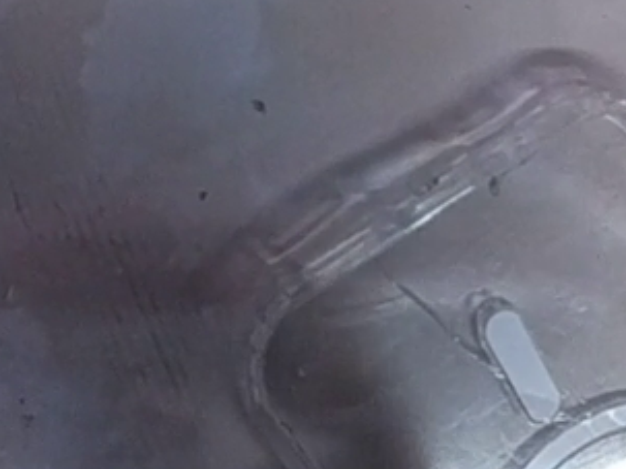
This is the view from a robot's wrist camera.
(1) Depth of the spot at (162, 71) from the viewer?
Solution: Approximately 10.0 centimeters.
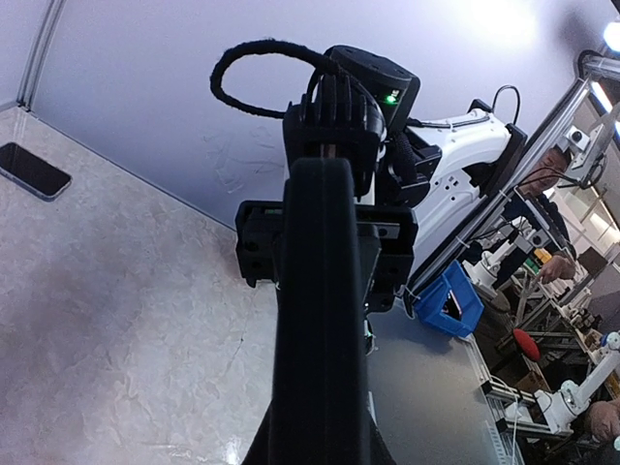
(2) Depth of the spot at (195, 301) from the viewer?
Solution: Approximately 45.0 centimeters.
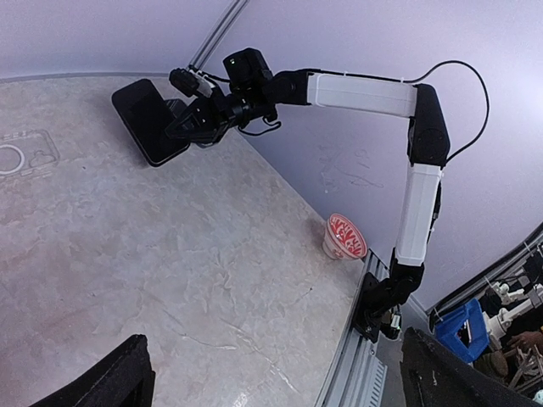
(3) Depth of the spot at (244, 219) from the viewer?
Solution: Approximately 53.6 centimeters.
